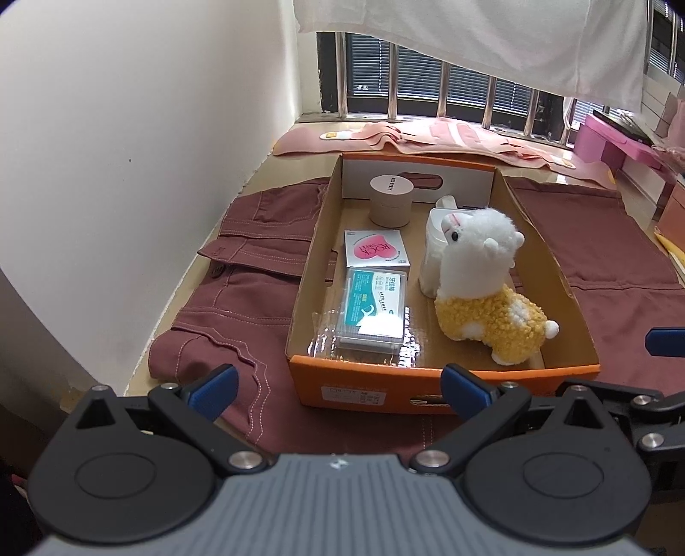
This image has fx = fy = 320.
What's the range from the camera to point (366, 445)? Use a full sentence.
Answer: The depth of point (366, 445) is 217 mm.
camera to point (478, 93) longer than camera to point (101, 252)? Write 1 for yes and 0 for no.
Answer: 1
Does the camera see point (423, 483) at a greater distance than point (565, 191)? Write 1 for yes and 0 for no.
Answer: 0
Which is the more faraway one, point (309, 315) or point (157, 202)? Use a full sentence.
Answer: Of the pair point (309, 315) and point (157, 202), the one farther out is point (157, 202).
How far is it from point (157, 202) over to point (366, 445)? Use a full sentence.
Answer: Measured in 3D, the distance from point (157, 202) to point (366, 445) is 312 mm.
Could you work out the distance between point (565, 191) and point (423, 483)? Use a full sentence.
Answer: The real-world distance between point (565, 191) and point (423, 483) is approximately 638 mm.
